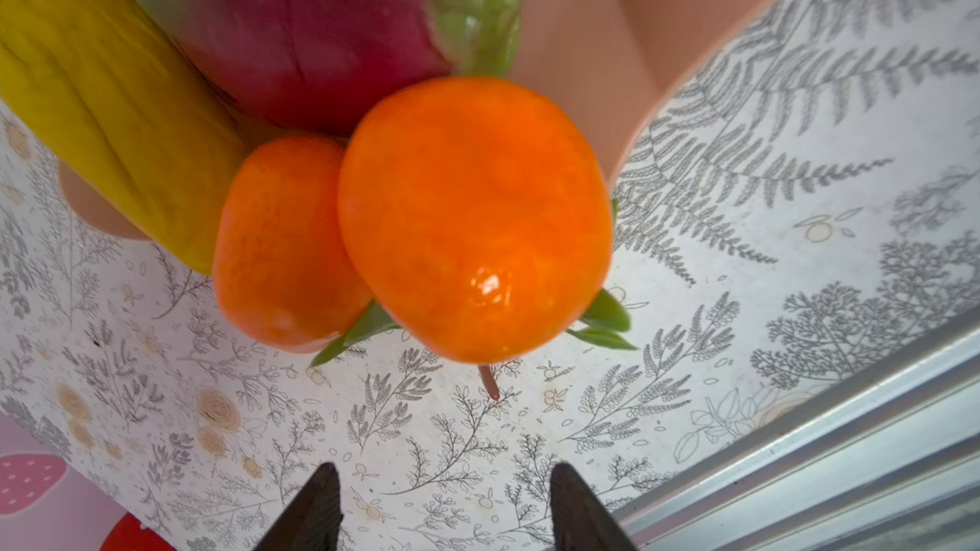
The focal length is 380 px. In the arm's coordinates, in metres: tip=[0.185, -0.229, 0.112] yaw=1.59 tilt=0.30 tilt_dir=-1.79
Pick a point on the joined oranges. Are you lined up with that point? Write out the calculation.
Joined oranges: at (449, 213)
Going straight down, the gripper lands at: (507, 288)
Error right in the image ≈ -0.001 m
Error up in the image ≈ 0.063 m
Image right, in the arm's axes = (cos(yaw), sin(yaw)) = (cos(1.59), sin(1.59)) = (-0.019, 1.000)
Image up, in the arm's axes = (-sin(yaw), cos(yaw)) = (-1.000, -0.019)
Move = error right × image right + error up × image up = -0.001 × (-0.019, 1.000) + 0.063 × (-1.000, -0.019) = (-0.063, -0.002) m
Target = tip + move = (0.185, -0.229) + (-0.063, -0.002) = (0.122, -0.231) m
Length of the move = √((-0.063)² + (-0.002)²) = 0.063 m
Lined up (within 0.02 m)? 0.063 ≥ 0.02, so no
